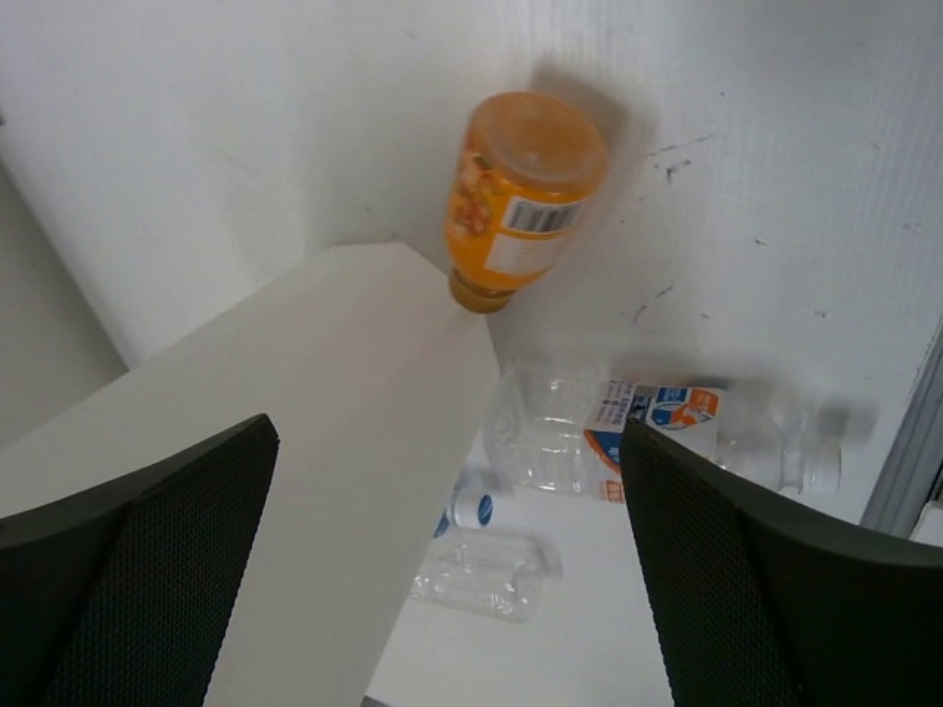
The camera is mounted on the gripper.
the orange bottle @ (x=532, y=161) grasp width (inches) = 2
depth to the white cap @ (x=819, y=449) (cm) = 30
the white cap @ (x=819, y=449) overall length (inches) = 1
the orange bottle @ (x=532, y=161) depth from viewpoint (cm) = 24
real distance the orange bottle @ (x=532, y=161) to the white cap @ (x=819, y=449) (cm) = 21
